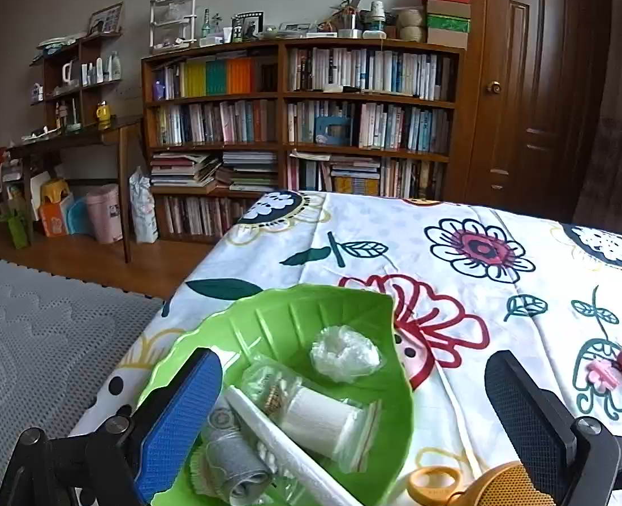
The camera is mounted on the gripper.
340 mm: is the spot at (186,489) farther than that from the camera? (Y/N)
N
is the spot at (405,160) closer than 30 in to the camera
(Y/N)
N
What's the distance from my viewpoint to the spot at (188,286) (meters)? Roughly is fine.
0.37 m from the camera.
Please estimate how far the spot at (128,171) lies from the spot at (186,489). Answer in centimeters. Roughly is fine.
Roughly 201 cm.
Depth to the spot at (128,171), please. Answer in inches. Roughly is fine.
The depth is 71 in.
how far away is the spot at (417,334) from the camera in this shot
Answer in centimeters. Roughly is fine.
30 cm.
